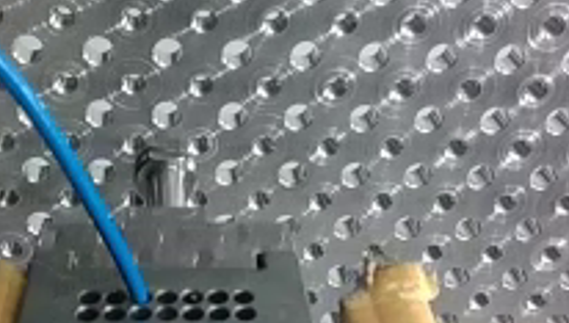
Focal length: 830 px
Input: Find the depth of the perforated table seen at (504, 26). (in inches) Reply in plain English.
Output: Estimated at 9.7 inches.
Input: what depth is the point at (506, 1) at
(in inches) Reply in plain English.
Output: Roughly 9.6 inches.
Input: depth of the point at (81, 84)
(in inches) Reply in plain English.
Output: 9.4 inches, roughly.
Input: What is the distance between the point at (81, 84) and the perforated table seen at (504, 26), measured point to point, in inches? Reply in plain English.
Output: Around 4.8 inches, point to point.
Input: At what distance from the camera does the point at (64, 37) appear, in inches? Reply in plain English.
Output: About 9.1 inches.
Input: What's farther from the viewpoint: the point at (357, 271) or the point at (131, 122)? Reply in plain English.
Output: That's the point at (357, 271).
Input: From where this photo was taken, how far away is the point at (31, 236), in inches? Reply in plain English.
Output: Somewhere near 10.3 inches.
